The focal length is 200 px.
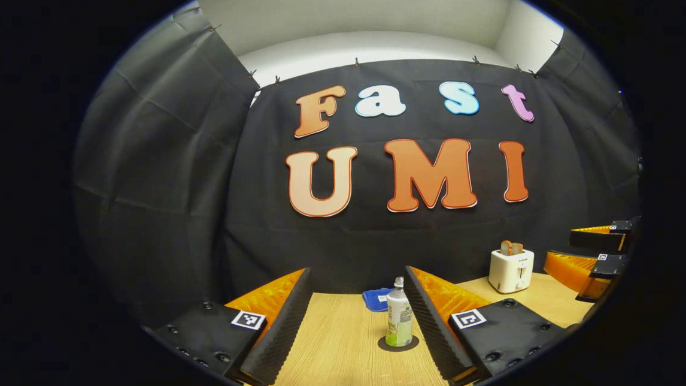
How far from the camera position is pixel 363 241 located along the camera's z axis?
61.8cm

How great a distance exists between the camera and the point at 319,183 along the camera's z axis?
2.254 ft

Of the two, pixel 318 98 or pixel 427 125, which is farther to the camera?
pixel 318 98

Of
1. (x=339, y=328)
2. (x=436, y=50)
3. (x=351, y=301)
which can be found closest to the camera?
(x=339, y=328)

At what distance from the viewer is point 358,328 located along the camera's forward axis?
37.1cm

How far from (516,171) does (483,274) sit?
48.7 cm

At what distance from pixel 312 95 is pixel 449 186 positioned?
0.834 m

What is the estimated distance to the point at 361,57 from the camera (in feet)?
3.196

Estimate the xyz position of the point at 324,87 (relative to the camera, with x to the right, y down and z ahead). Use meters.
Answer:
(-0.112, -0.643, 0.889)

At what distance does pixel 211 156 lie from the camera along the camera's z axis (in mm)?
643

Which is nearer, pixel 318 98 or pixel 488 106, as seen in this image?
pixel 488 106

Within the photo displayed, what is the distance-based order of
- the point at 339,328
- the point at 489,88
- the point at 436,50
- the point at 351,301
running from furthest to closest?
the point at 436,50 > the point at 489,88 > the point at 351,301 > the point at 339,328

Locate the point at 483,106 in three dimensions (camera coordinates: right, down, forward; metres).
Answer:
(0.637, -0.444, 0.612)

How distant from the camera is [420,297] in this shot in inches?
3.67

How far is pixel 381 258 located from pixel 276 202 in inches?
17.55

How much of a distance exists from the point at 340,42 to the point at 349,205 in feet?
4.691

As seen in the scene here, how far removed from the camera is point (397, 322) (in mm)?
251

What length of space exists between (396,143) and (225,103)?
87.9 cm

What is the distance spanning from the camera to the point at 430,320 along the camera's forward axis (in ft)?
0.228

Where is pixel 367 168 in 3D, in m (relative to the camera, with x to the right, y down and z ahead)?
(0.084, -0.098, 0.656)

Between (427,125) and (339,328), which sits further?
(427,125)

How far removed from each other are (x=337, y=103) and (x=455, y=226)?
2.536 ft

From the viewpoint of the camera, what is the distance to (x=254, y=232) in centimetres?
69.5
